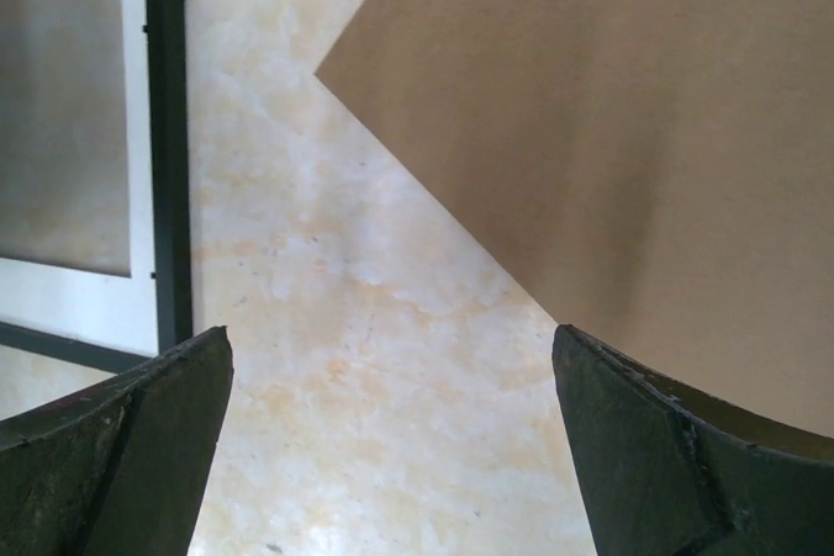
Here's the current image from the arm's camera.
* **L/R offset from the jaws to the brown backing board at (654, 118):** 10.5 cm to the right
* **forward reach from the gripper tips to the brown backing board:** 10.3 cm
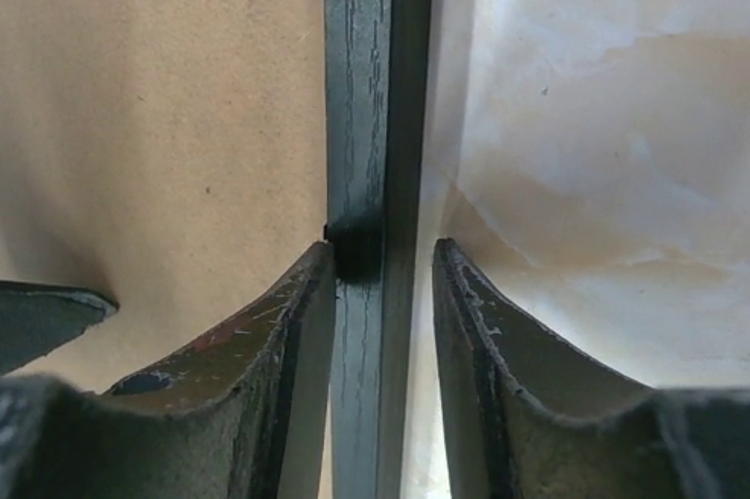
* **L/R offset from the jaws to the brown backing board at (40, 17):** 9.6 cm to the left
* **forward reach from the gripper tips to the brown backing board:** 6.6 cm
